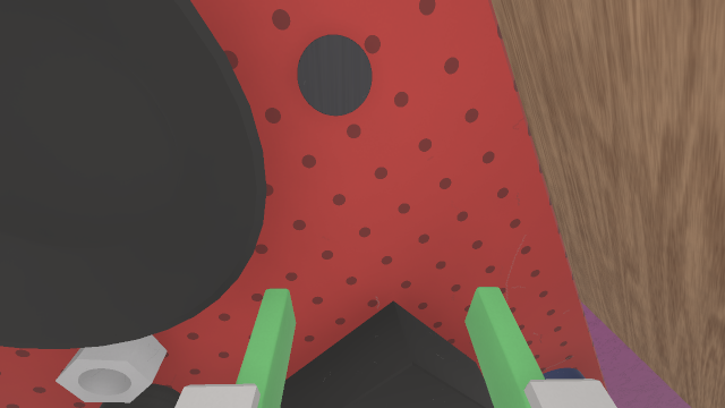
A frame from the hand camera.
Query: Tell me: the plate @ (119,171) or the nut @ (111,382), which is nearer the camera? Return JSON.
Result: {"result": "plate"}
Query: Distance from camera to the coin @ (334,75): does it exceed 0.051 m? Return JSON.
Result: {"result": true}
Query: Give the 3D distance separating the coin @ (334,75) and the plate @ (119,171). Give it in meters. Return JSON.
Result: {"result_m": 0.082}
